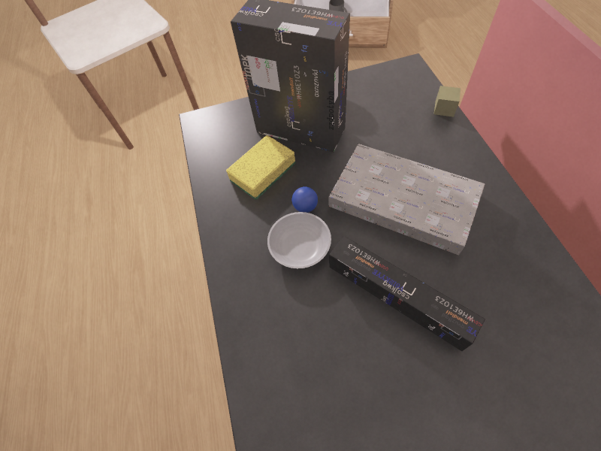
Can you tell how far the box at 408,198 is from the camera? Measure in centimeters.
57.0 centimeters
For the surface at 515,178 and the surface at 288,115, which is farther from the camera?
the surface at 515,178
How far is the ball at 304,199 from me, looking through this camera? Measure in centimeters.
57.2 centimeters
